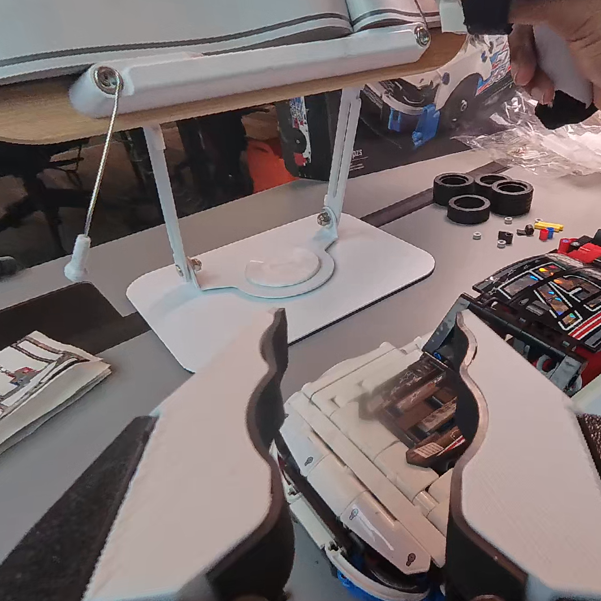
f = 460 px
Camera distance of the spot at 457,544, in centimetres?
Roughly 6.5 centimetres.
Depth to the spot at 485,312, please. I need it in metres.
Roughly 0.217 metres.
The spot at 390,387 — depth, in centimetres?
Roughly 20.9 centimetres.
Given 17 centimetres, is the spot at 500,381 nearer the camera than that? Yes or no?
Yes.
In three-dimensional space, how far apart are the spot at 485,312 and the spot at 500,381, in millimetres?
Roughly 132 millimetres.
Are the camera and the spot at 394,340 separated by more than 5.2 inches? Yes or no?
Yes.
